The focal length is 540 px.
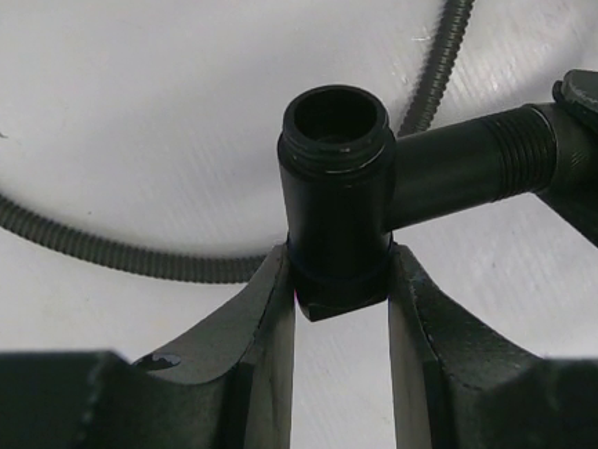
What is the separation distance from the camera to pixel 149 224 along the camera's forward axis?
0.292 meters

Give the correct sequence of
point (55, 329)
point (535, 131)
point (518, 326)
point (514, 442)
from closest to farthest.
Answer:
point (514, 442), point (535, 131), point (518, 326), point (55, 329)

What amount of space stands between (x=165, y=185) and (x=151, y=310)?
0.068 metres

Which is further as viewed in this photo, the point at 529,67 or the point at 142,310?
the point at 142,310

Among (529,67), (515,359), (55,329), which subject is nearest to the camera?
(515,359)

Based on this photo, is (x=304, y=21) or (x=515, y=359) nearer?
(x=515, y=359)

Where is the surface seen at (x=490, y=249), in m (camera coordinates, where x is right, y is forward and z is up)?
(0.102, 0.280, -0.013)

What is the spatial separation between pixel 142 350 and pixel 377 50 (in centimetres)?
20.2

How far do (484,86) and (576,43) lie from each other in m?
0.051

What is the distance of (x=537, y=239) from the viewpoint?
276 mm

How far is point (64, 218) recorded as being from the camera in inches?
11.64

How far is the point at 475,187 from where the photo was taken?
4.42 inches

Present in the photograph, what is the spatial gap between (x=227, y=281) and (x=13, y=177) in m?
0.124

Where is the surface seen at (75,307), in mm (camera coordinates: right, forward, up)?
(-119, 305, -44)

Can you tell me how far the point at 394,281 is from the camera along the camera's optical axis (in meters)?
0.118

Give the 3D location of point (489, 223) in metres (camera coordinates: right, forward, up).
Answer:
(0.100, 0.277, 0.001)

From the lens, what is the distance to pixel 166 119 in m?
0.281

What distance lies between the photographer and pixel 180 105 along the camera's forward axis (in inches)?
10.98

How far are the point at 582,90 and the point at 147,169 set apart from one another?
0.731ft

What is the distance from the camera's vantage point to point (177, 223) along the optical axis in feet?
0.955

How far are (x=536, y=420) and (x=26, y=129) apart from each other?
30.2 centimetres

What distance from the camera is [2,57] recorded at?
0.282 m
